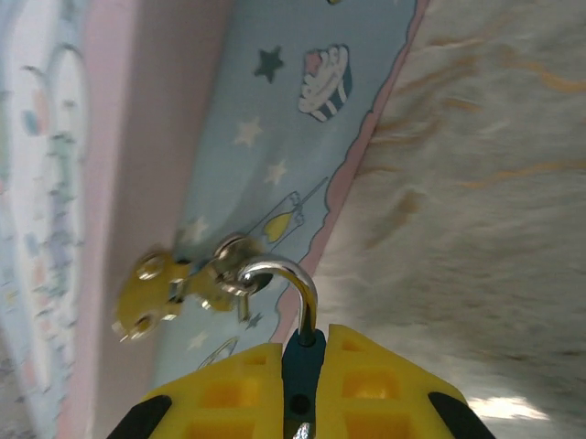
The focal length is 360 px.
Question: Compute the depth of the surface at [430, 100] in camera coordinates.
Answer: 3.7 in

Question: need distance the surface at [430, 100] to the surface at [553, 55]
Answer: 1.1 in

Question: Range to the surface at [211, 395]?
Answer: 2.6 in

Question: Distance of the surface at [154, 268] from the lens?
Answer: 3.0 in

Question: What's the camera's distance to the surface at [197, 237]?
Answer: 3.2 in

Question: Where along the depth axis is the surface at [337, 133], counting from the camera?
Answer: 3.7 in

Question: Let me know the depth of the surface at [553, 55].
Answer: 3.0 in

